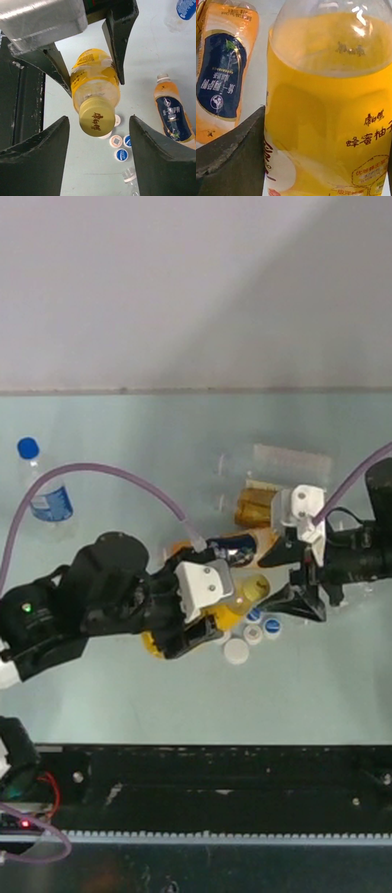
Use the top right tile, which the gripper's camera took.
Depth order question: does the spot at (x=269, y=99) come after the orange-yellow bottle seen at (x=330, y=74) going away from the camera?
yes
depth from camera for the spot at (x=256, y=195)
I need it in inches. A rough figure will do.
4
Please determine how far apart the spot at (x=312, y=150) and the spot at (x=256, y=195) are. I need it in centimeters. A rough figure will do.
3
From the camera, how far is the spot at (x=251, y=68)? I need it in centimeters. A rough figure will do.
39
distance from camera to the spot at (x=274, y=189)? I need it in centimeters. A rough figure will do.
14
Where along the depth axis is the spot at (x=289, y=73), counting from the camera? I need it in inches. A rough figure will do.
4
